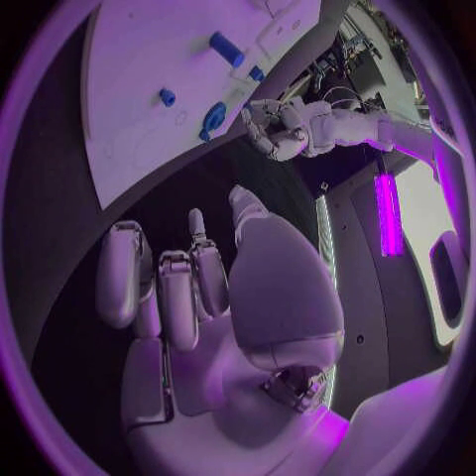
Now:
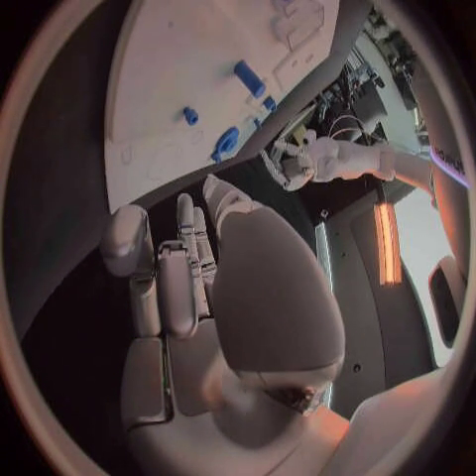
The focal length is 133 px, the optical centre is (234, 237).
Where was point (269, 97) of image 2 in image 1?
[255, 67]
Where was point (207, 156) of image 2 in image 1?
[195, 135]
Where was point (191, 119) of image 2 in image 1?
[168, 100]
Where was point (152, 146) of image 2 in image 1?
[133, 135]
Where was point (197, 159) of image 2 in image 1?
[185, 140]
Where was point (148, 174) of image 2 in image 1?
[134, 163]
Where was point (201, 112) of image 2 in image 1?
[179, 91]
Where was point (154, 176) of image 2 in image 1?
[140, 164]
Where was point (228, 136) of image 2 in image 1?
[214, 112]
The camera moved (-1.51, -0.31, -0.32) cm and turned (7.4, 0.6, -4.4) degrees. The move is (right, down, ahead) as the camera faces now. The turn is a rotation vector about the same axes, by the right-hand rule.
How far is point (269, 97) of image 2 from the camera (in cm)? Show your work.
In image 1: (255, 67)
Lens distortion: too large to triangulate
Depth by eye: about 21.4 cm
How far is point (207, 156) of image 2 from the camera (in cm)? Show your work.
In image 1: (195, 135)
Lens distortion: too large to triangulate
Depth by eye: about 27.6 cm
